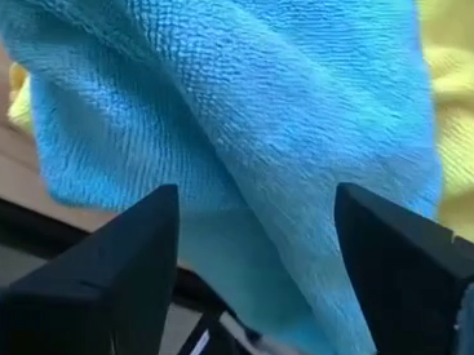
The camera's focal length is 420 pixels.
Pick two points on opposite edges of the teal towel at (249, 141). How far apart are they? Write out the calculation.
Actual size ≈ 13.7 cm
Edges: (35, 135), (434, 148)
Size in the image = √((434 - 35)² + (148 - 135)²) = 399 px
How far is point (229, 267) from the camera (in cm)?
17.0
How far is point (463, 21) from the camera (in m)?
0.180
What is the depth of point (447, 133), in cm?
16.5
